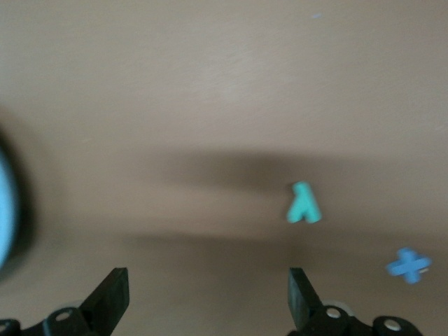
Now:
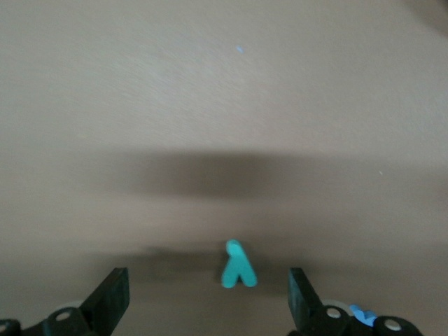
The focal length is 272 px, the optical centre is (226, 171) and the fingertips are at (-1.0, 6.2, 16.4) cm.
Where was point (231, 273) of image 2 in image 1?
[296, 210]
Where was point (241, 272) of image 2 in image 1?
[306, 210]
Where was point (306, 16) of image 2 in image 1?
out of view
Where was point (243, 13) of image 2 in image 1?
out of view
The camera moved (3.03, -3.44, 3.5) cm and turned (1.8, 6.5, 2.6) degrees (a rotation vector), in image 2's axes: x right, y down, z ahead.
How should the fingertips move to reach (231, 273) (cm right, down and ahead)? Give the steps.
In image 1: (296, 210)
Lens distortion: small
With the camera's turn undone = (296, 210) rotated by (-1.8, -6.5, -2.6) degrees = (266, 215)
Shift in y = 215 − 273 = -58 px
Pixels from centre = 215 − 171 = 44 px
Depth = (focal length × move down − pixels from centre × move ahead) ÷ shift = (272 × (-3.44) − 44 × 3.5) ÷ (-58) = (-935.68 − 154) ÷ (-58) = -1089.68 ÷ (-58) = 18.8 cm
Right of the camera = (x − centre x) × depth ÷ focal length = (231 − 226) × 18.8 ÷ 272 = 0.3 cm
Down from the camera = (y − centre y) × depth ÷ focal length = (273 − 171) × 18.8 ÷ 272 = 7.1 cm
From the fingertips = (right, down, depth) − fingertips = (0.3, 7.1, 18.8) − (-1.0, 6.2, 16.4) = (1.3, 0.9, 2.4) cm
Is that point where the fingertips would close? no
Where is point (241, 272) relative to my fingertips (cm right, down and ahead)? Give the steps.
In image 1: (306, 210)
Lens distortion: small
With the camera's turn undone = (306, 210) rotated by (-1.8, -6.5, -2.6) degrees = (276, 215)
Shift in y = 215 − 272 = -57 px
Pixels from centre = 215 − 171 = 44 px
Depth = (focal length × move down − pixels from centre × move ahead) ÷ shift = (272 × (-3.44) − 44 × 3.5) ÷ (-57) = (-935.68 − 154) ÷ (-57) = -1089.68 ÷ (-57) = 19.1 cm
Right of the camera = (x − centre x) × depth ÷ focal length = (241 − 226) × 19.1 ÷ 272 = 1.1 cm
Down from the camera = (y − centre y) × depth ÷ focal length = (272 − 171) × 19.1 ÷ 272 = 7.1 cm
From the fingertips = (right, down, depth) − fingertips = (1.1, 7.1, 19.1) − (-1.0, 6.2, 16.4) = (2.1, 0.9, 2.7) cm
Is that point where the fingertips would close? no
